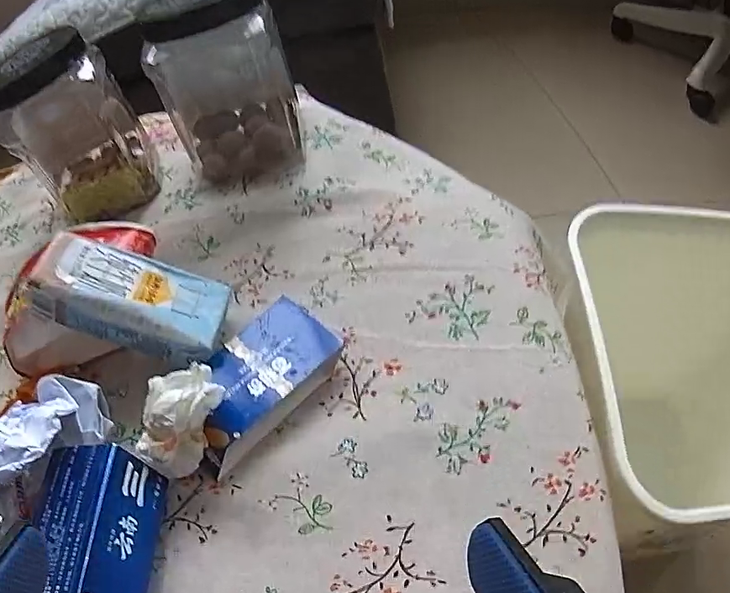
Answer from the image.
From the camera's point of view, is the dark blue box at (100, 558) or the floral tablecloth at (428, 506) farther away? Tell me briefly.
The farther one is the floral tablecloth.

Please compute the straight-line distance between the floral tablecloth at (428, 506) and the dark blue box at (100, 558). (in millimeters) Tell me briefly.
Around 165 millimetres.

how far the spot at (520, 141) from the spot at (15, 586)
(in millimeters) Tell me briefly.
Roughly 886 millimetres.

How much extra depth does the spot at (31, 26) have over the spot at (384, 291), in millimeters? Tell me briefly.
235 millimetres more distance.

How much more remote from the camera is the spot at (520, 141) than the spot at (15, 586), in millimeters? Tell me briefly.
By about 754 millimetres.

Who is nearer to the camera, the spot at (112, 412) or the spot at (387, 156)? Tell me briefly.
The spot at (112, 412), it seems.

Estimate the camera's range to the spot at (254, 276). (in millimeters) Tell me briefly.
It's about 356 millimetres away.

Roughly how far is the spot at (112, 412) from the spot at (384, 291) in the actual scene, in millimeters? Tell me briefly.
Somewhere around 194 millimetres.

